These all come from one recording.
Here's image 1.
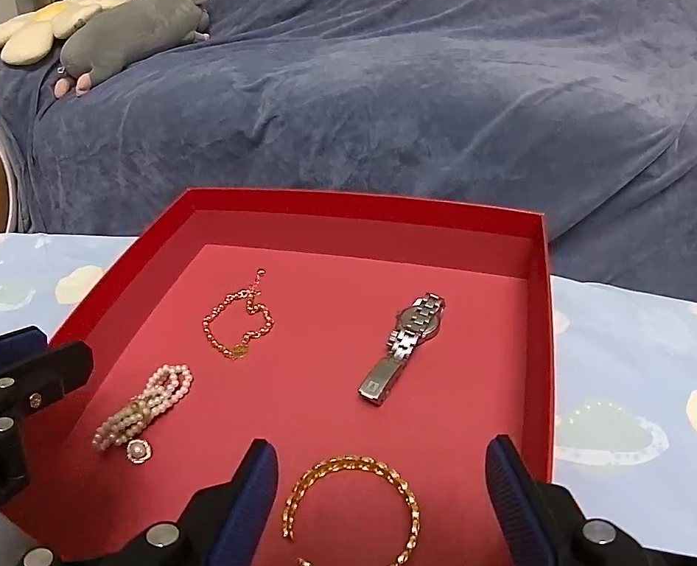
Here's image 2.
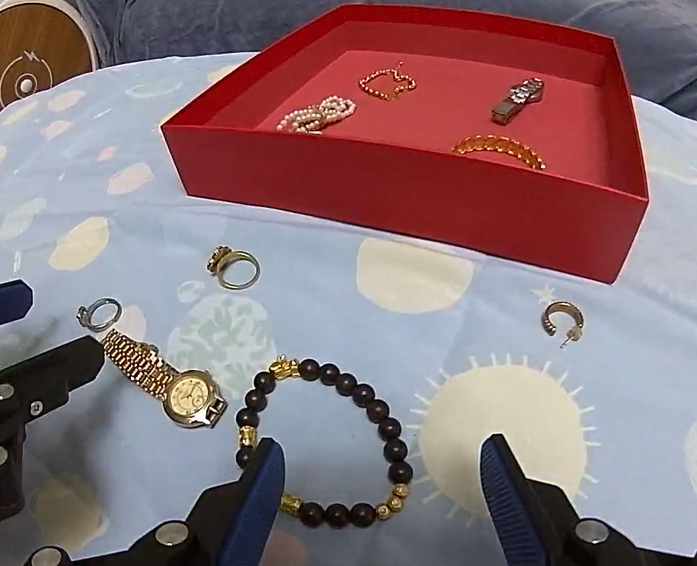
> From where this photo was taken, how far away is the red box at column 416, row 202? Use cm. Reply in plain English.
The photo places the red box at column 416, row 202 at a depth of 19.7 centimeters.
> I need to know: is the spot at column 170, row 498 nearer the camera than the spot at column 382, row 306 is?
Yes.
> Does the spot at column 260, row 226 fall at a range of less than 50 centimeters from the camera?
Yes.
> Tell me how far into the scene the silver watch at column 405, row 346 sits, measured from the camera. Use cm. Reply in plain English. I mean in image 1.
The depth of the silver watch at column 405, row 346 is 23.0 centimeters.
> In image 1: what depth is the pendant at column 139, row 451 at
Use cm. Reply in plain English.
The distance between the camera and the pendant at column 139, row 451 comes out to 19.9 centimeters.
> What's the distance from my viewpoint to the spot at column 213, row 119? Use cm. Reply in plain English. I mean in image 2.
Along the camera's viewing axis, the spot at column 213, row 119 is 26.4 centimeters out.
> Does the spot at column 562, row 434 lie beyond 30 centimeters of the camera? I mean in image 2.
No.
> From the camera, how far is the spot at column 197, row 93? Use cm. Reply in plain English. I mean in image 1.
The spot at column 197, row 93 is at a depth of 78.3 centimeters.
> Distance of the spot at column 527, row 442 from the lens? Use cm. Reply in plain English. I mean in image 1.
The spot at column 527, row 442 lies at roughly 17.5 centimeters from the camera.
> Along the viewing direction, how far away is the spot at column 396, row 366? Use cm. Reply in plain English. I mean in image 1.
The spot at column 396, row 366 appears at a camera distance of 22.2 centimeters.
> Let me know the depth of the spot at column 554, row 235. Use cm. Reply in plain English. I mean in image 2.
As far as I can tell, the spot at column 554, row 235 is 17.7 centimeters from the camera.
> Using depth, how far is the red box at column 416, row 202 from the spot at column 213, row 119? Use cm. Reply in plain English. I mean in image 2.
Going straight from the red box at column 416, row 202 to the spot at column 213, row 119 covers 15.0 centimeters.
